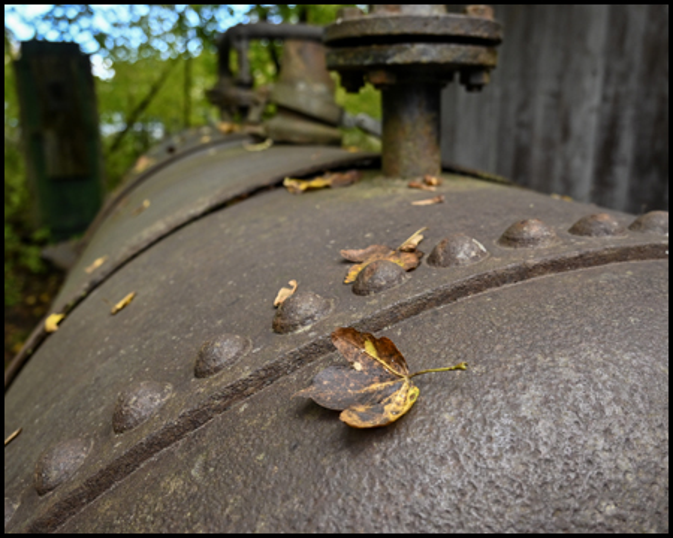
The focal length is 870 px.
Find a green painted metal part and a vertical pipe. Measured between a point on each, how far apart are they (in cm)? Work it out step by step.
Green painted metal part: at (60, 135), depth ~ 224.7 cm
Vertical pipe: at (412, 129), depth ~ 95.2 cm
Offset across the image ~ 82.0 cm
Depth offset = 224.7 - 95.2 = 129.5 cm
Distance = sqrt(offset across the image**2 + depth offset**2) = sqrt(82.0**2 + 129.5**2) = 153.3 cm
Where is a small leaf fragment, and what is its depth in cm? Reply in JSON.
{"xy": [385, 254], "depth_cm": 73.0}
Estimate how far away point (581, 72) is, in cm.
159.5
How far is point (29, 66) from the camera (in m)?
2.163
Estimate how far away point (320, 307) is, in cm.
65.1
